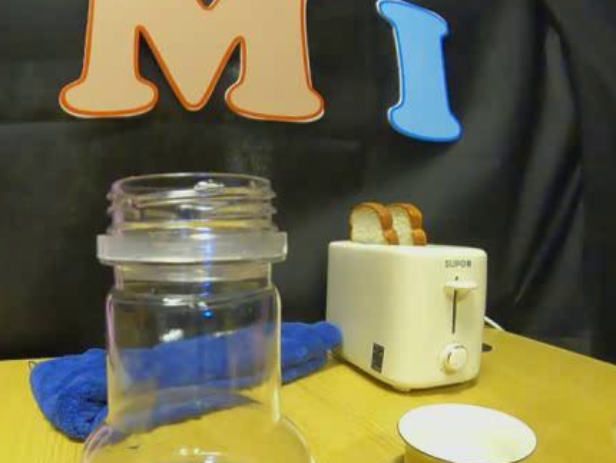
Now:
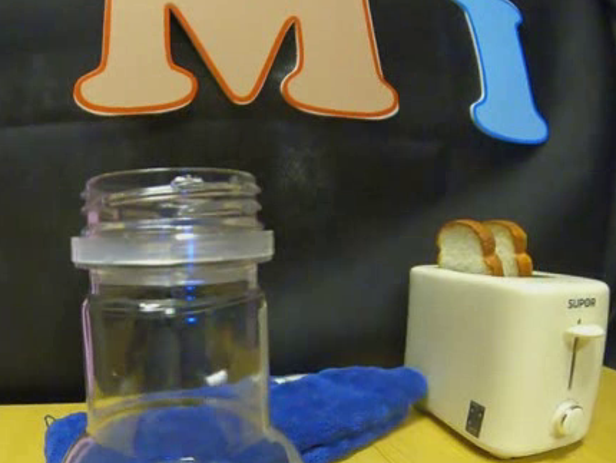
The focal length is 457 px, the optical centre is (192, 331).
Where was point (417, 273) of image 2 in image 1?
[334, 246]
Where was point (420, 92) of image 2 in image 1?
[346, 98]
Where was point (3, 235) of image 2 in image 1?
out of view
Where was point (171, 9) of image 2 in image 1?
[140, 30]
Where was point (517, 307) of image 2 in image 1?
[407, 268]
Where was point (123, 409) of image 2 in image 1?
moved
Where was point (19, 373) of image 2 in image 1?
[4, 332]
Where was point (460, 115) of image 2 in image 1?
[379, 117]
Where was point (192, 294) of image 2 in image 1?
moved
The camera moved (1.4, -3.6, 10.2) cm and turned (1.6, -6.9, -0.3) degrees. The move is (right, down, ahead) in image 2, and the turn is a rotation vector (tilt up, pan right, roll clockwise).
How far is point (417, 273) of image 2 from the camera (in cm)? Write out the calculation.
In image 1: (334, 246)
Lens distortion: too large to triangulate
Estimated depth ≈ 42.9 cm
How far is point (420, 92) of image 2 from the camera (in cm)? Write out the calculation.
In image 1: (346, 98)
Lens distortion: too large to triangulate
Estimated depth ≈ 41.8 cm
